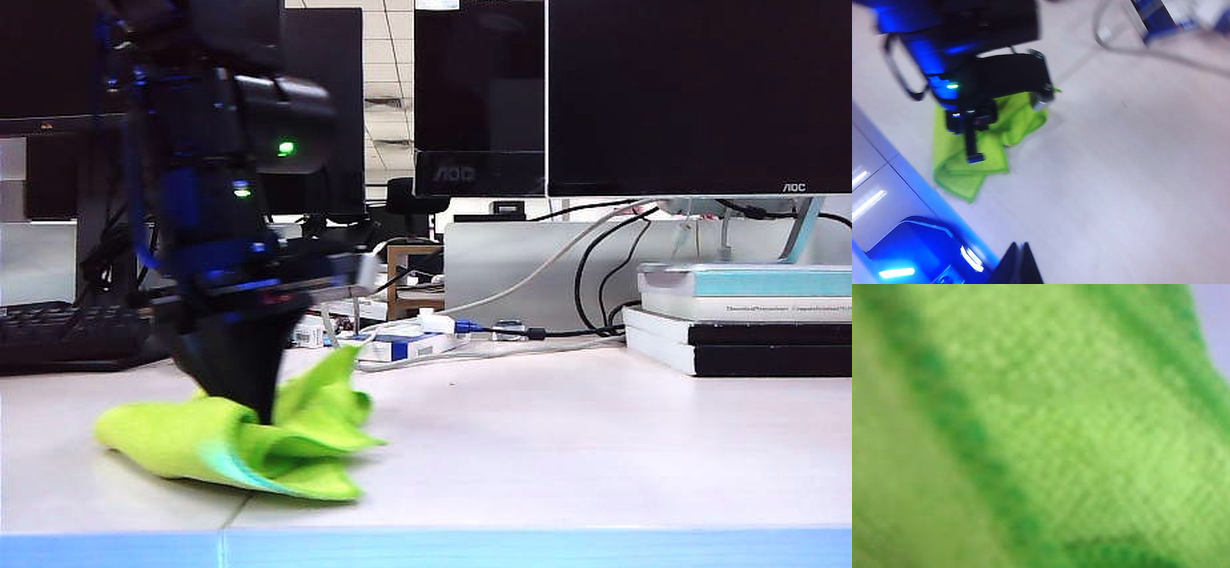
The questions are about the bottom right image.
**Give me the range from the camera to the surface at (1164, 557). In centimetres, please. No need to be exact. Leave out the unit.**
9

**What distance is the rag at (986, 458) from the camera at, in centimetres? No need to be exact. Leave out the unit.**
8

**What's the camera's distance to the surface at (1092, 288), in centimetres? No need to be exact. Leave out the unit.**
9

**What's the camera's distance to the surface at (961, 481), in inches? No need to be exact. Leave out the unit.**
3

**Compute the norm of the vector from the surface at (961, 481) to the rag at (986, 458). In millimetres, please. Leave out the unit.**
4

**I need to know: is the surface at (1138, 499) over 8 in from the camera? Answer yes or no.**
No.

